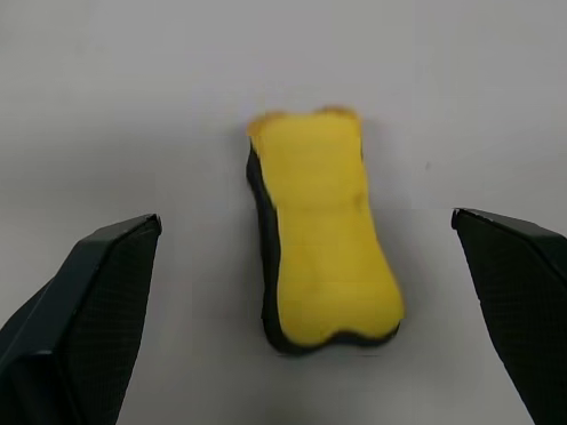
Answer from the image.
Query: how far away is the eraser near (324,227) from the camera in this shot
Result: 13.9 cm
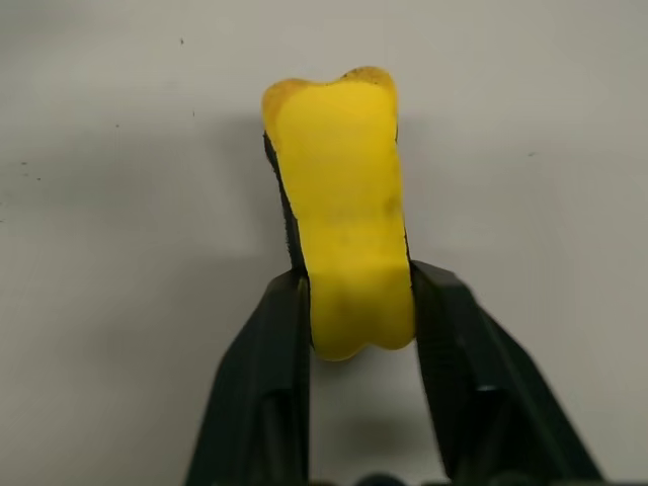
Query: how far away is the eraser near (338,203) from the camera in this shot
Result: 9.3 cm
